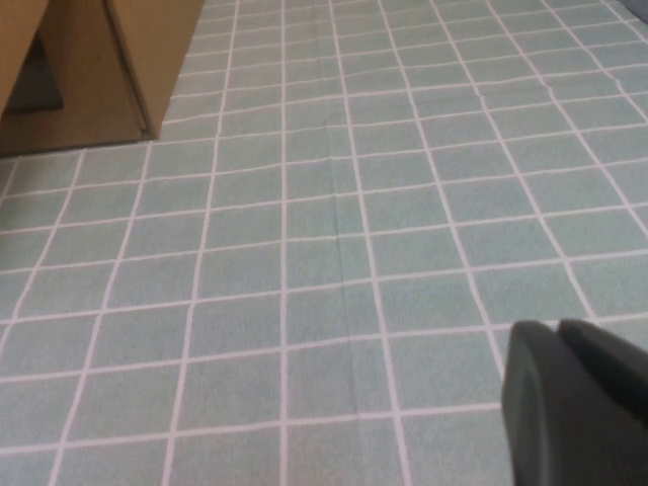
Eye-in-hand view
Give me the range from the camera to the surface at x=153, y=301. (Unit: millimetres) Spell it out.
Three hundred twenty-four millimetres.
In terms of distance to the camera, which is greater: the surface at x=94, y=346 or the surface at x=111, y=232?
The surface at x=111, y=232.
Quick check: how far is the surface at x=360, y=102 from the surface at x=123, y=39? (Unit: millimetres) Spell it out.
One hundred seventy-five millimetres.
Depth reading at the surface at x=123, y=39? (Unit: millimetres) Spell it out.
Four hundred seven millimetres.
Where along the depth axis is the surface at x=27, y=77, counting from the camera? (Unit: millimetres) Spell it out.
Four hundred twenty-one millimetres.
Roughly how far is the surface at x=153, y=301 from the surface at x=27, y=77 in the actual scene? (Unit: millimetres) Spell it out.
Two hundred six millimetres.
